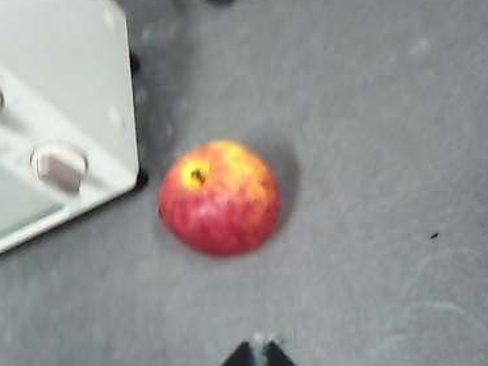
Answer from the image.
Input: Please work out how wide the apple is.
Output: approximately 7.6 cm
Input: Give the depth of the apple relative to the camera.
Output: approximately 36.4 cm
